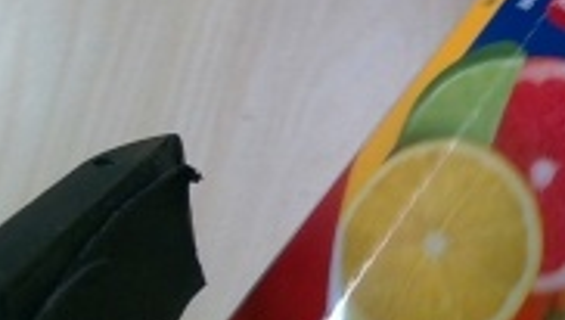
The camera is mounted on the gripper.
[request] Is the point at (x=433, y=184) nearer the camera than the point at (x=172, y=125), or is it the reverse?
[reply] the point at (x=433, y=184)
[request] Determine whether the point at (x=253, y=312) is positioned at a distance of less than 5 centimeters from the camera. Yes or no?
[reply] no
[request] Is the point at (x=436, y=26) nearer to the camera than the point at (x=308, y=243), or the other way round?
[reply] the point at (x=308, y=243)
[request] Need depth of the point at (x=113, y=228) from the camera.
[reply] 7.9 centimeters
